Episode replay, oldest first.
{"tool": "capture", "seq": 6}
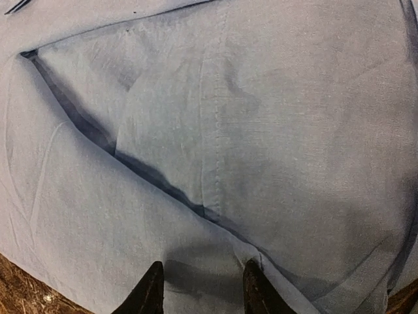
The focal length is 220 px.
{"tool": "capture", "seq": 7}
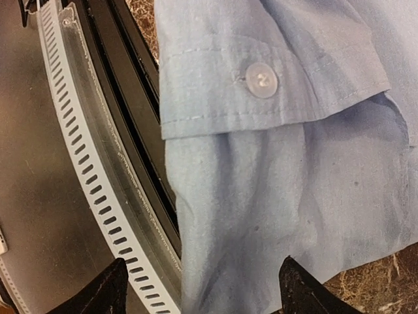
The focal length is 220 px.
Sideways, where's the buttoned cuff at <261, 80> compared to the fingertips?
18 millimeters to the right

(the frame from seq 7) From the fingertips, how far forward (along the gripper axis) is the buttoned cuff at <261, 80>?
~8 millimeters

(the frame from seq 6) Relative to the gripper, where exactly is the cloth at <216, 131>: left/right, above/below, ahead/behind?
4 millimeters to the right / 60 millimeters up / 18 millimeters forward

